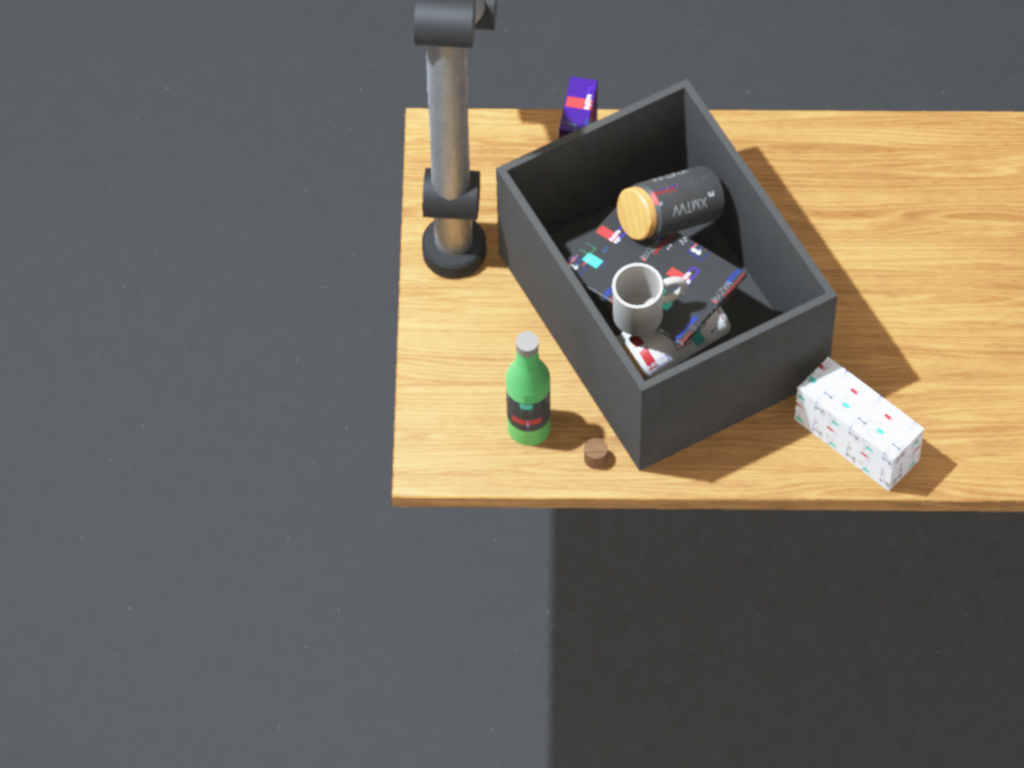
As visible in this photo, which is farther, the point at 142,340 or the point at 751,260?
the point at 142,340

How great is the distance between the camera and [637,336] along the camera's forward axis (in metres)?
5.324

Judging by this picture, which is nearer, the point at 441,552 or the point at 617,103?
the point at 441,552

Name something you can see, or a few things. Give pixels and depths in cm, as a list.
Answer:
- cylinder (595, 453): 531.8 cm
- box (858, 423): 526.6 cm

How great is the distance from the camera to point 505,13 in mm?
6737

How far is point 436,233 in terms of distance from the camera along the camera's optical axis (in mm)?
5448

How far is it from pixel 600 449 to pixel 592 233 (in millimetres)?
302

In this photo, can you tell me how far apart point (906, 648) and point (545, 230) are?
1197 millimetres

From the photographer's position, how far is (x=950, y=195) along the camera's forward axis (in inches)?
218.57

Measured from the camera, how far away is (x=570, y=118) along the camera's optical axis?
17.820 ft

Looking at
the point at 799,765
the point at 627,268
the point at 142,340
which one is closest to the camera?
the point at 627,268

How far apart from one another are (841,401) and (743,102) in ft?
4.742

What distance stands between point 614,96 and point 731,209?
1.247 meters

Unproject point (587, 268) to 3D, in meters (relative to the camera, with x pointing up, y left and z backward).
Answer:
(0.158, -0.103, -5.346)

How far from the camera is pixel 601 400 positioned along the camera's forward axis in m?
5.354

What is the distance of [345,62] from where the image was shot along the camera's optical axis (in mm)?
6691

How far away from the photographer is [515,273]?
17.969ft

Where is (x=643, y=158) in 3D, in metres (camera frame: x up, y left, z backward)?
(0.316, -0.184, -5.485)
